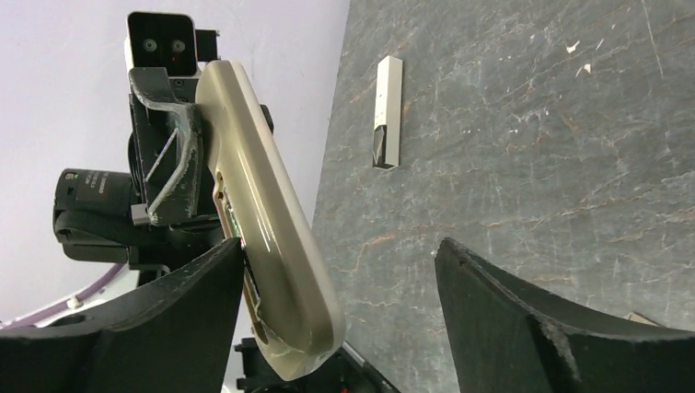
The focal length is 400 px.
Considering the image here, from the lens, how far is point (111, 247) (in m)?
0.295

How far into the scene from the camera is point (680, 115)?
0.239m

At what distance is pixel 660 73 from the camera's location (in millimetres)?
253

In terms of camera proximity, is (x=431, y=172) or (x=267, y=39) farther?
(x=267, y=39)

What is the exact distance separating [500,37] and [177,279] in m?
0.386

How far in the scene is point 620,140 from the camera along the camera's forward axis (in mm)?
268

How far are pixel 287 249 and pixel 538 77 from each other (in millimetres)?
300

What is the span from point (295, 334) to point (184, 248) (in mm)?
229

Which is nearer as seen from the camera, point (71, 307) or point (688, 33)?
point (688, 33)

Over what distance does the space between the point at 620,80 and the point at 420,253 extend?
0.250 metres

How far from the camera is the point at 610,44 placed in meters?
0.284

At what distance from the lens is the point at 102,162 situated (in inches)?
26.61

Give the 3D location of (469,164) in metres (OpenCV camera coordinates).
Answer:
(0.122, -0.032, 0.396)

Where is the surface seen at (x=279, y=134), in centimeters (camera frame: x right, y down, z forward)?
(-13.8, -12.4, 80.4)

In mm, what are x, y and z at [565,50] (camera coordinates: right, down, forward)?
(174, -117, 318)

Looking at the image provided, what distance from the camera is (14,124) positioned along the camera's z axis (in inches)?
24.42

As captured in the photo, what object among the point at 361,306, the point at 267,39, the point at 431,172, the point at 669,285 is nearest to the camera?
the point at 669,285

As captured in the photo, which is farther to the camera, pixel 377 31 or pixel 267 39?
pixel 267 39

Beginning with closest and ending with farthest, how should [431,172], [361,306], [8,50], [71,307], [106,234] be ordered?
[106,234]
[71,307]
[431,172]
[361,306]
[8,50]

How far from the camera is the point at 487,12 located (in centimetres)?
40.8

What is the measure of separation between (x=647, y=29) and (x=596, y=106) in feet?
0.179

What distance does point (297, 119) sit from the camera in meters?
0.816

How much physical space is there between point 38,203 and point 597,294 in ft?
2.537
